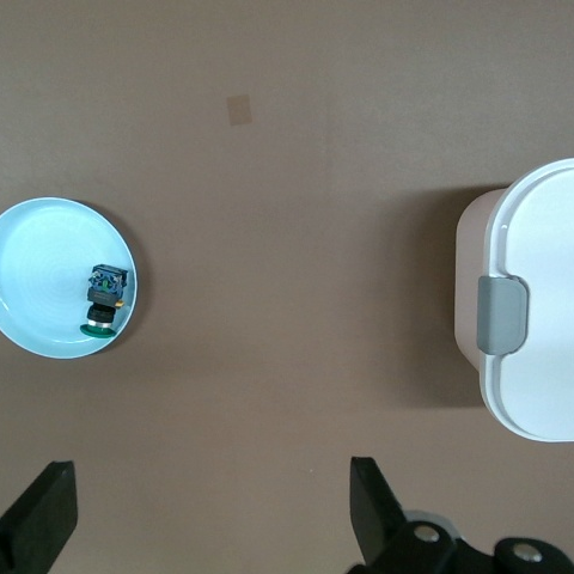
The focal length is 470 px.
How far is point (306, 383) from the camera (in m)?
0.549
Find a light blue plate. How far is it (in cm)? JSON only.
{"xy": [41, 250], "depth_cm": 53.2}
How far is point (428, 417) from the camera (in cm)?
54.9
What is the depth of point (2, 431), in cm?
58.1
